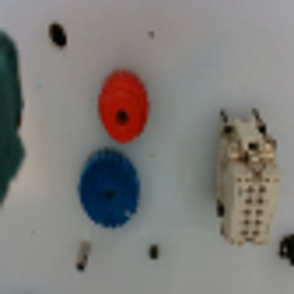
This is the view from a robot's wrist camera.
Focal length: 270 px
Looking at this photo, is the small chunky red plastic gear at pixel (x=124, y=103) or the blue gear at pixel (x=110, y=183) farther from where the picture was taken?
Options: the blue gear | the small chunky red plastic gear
the blue gear
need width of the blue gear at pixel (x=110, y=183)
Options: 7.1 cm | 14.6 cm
7.1 cm
